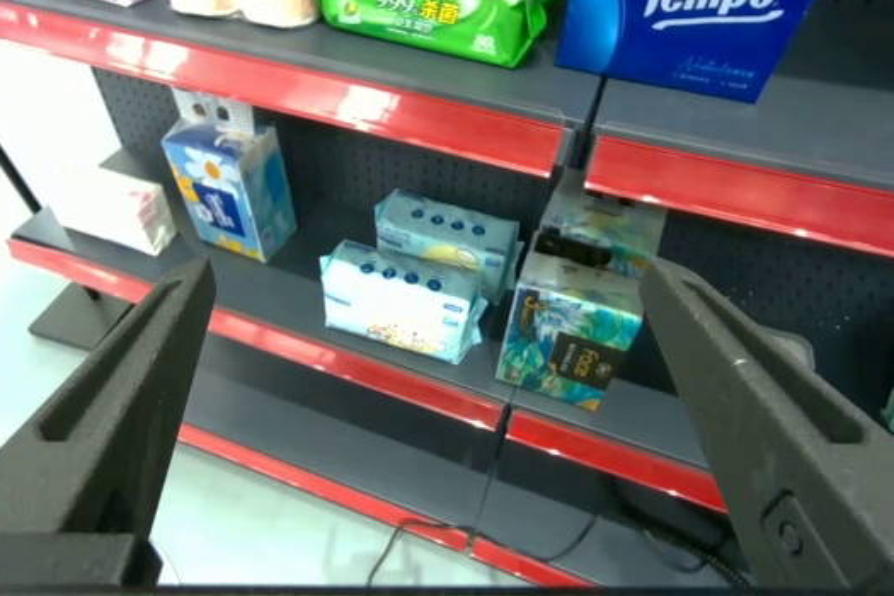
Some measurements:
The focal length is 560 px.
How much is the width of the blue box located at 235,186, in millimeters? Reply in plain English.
The real width of the blue box located at 235,186 is roughly 156 millimeters.
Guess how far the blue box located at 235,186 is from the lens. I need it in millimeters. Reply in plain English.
In this image, the depth of the blue box located at 235,186 is roughly 756 millimeters.
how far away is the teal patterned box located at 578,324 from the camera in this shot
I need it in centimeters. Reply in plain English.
The teal patterned box located at 578,324 appears at a camera distance of 59.3 centimeters.
